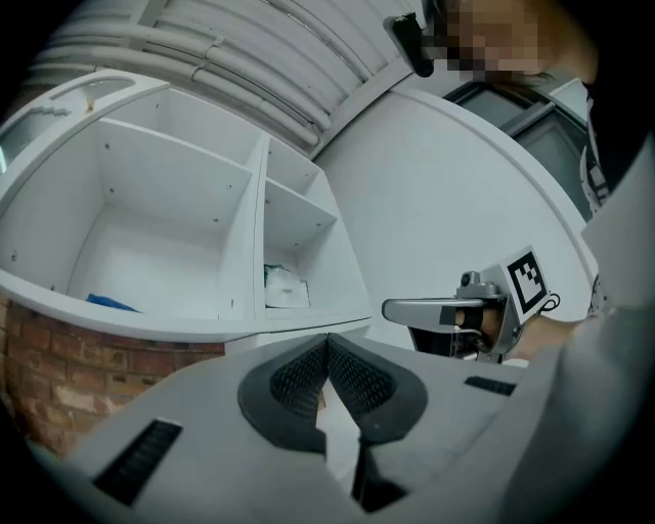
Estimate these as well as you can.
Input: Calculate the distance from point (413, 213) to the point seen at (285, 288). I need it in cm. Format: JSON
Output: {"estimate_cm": 66.1}
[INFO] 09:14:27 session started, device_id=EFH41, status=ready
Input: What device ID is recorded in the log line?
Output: The recorded device ID is EFH41.
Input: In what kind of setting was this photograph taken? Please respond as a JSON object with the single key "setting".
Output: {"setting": "indoor room with open white shelving"}
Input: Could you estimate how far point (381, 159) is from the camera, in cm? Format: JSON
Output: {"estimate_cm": 80.4}
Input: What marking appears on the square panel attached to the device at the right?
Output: The panel bears a black-and-white square marker with a blocky, pixel-like pattern.
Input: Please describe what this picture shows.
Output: A wide-angle view from a gripper with dark textured fingers shows mostly empty white shelves holding a blue item and a whitish package, with a person at the right holding a device.
